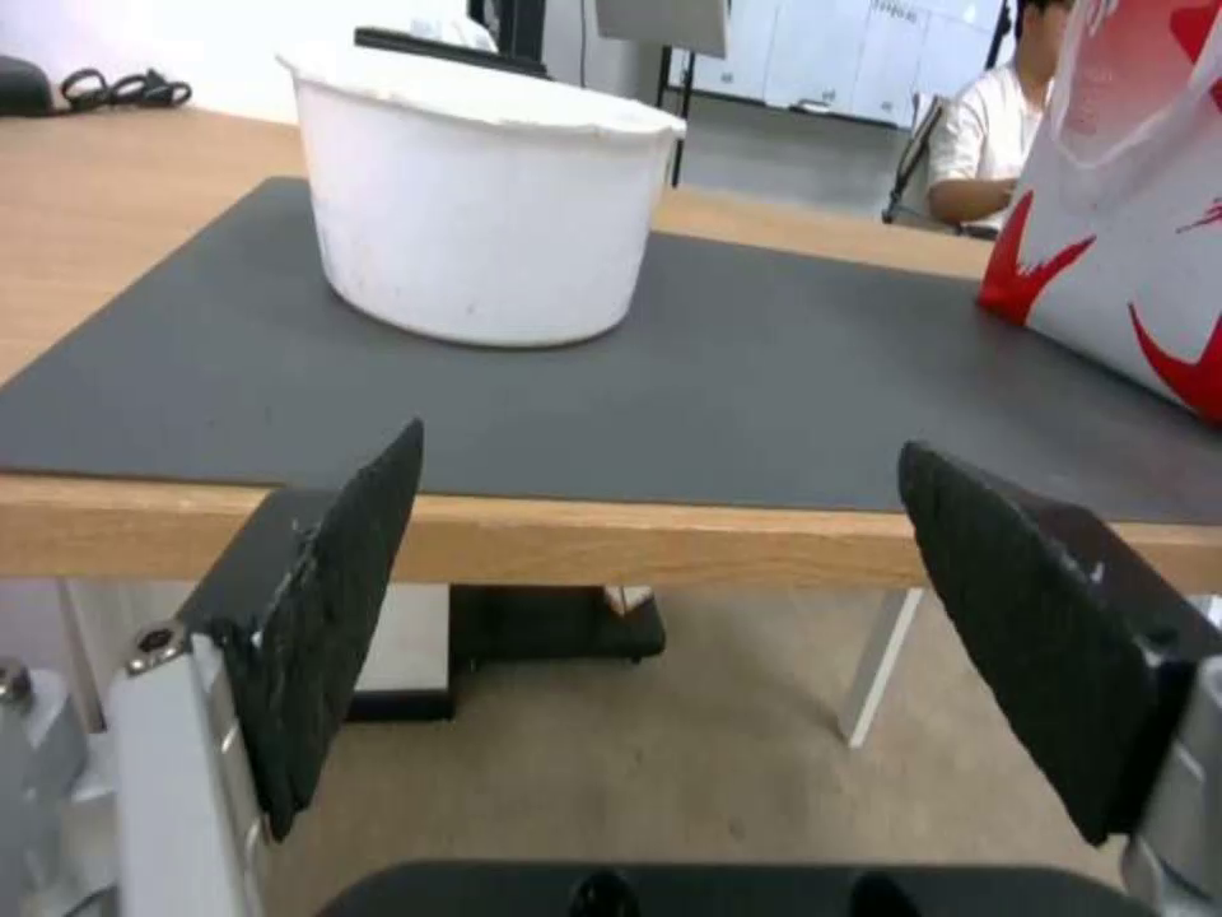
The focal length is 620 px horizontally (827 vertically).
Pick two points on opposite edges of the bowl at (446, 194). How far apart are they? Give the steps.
Actual size ~ 18.9 cm
Edge pixels: (305, 154), (644, 250)
Size in the image = sqrt((644 - 305)**2 + (250 - 154)**2) = 352 px
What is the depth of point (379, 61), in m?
0.429
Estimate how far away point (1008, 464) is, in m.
0.348
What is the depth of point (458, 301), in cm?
32.5
